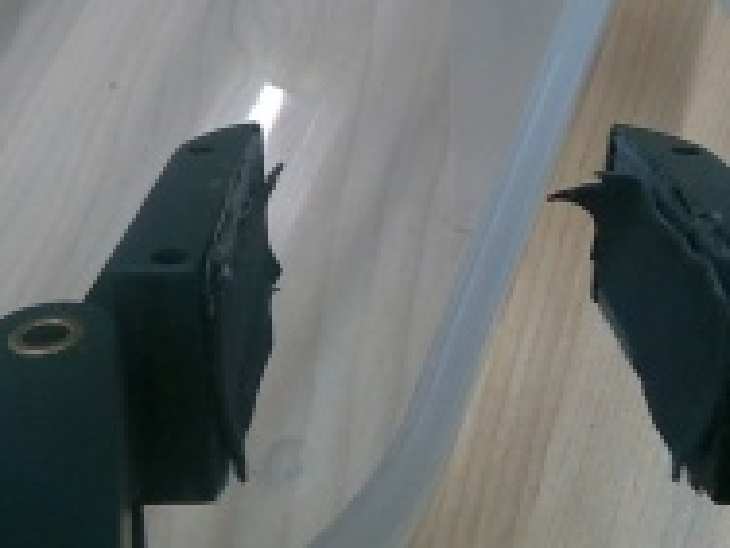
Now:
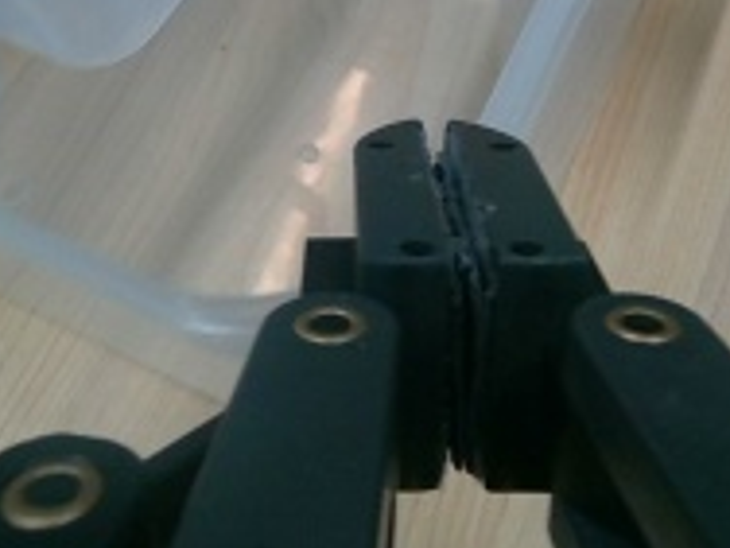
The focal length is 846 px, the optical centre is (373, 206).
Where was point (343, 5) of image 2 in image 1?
[265, 34]
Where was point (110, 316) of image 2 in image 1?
out of view
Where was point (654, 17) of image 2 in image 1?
[631, 49]
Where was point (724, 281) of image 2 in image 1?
hidden
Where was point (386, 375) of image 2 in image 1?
on the gripper
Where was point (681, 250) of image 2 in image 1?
hidden
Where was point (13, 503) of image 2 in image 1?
on the gripper
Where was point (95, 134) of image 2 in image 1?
out of view
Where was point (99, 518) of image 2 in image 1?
on the gripper
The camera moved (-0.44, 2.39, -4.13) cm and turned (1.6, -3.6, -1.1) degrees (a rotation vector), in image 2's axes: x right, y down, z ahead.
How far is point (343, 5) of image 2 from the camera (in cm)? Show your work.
In image 1: (265, 34)
Lens distortion: small
Without the rotation = (265, 34) rotated by (-1.6, 3.6, 1.1) degrees = (322, 58)
Disparity in y = 58 - 5 = 53 px
Pixels from centre = 58 - 206 = -148 px
Depth = (focal length * move down - pixels from centre * move ahead) / disparity = (846 * 2.39 - (-148) * (-4.13)) / 53 = (2021.94 - 611.24) / 53 = 1410.7 / 53 = 26.6 cm
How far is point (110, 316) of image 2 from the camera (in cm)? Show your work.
In image 1: out of view, so can't triangulate
Depth by eye ~ 23.0 cm
